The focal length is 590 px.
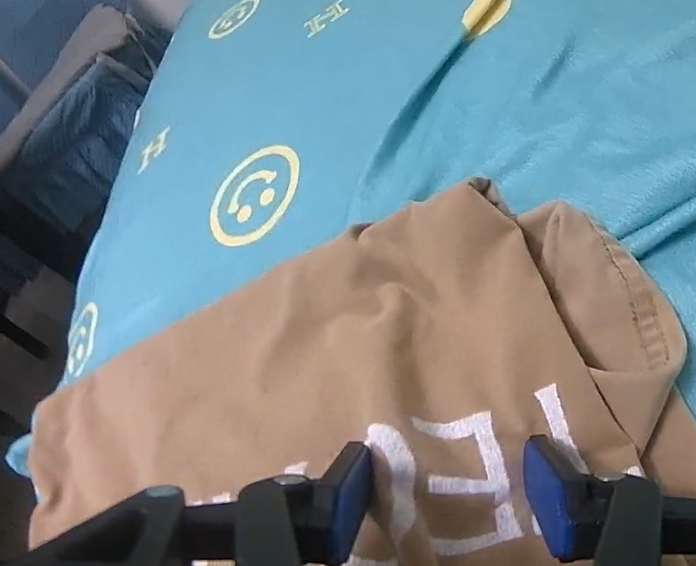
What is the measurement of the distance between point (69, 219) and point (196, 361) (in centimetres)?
108.5

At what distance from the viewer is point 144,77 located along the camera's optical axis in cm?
105.8

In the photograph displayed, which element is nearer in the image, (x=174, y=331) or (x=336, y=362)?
(x=336, y=362)

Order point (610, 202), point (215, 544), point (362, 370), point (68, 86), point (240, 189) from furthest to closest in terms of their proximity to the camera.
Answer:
point (68, 86) → point (240, 189) → point (610, 202) → point (362, 370) → point (215, 544)

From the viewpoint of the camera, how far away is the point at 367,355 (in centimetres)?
17.1

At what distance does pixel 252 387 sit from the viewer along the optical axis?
0.593ft

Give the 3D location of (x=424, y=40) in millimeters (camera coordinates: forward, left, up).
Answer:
(366, -46, 162)

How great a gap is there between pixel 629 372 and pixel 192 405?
14.1 centimetres

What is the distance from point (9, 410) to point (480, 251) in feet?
5.262

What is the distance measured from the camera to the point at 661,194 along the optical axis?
0.192 metres

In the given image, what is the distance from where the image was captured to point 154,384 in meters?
0.226

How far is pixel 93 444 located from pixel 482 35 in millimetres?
309

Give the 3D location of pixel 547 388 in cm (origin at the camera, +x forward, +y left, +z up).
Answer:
(15.5, -5.5, -2.9)

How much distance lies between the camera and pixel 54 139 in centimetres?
100.4

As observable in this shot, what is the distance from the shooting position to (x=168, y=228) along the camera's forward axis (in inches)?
17.05

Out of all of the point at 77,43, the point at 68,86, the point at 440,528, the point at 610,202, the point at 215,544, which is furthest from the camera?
the point at 77,43

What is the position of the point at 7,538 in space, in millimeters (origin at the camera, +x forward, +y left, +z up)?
(1162, 862, -592)

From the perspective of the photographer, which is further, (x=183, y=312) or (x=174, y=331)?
(x=183, y=312)

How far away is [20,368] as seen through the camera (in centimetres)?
148.4

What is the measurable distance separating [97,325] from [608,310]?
380mm

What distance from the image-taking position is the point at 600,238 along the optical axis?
0.605 feet

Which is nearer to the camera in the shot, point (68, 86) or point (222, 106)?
point (222, 106)

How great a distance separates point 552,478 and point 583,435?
5.0 cm
